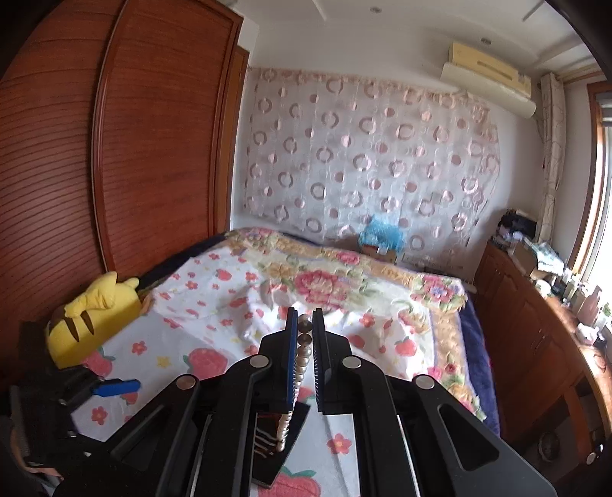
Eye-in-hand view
the surface at x=277, y=247 distance to camera (feet)	4.5
viewer distance to the surface at x=261, y=112 (feet)	6.1
the surface at x=261, y=112 to the surface at x=277, y=247 straight line (feet)	4.6
the surface at x=423, y=150 observed depth (feet)	5.2
shallower of the surface at x=487, y=349 and the surface at x=160, y=134	surface at x=160, y=134
viewer distance to the surface at x=278, y=287 (feet)	3.3
lens-to-surface at x=275, y=310 distance (feet)	2.9
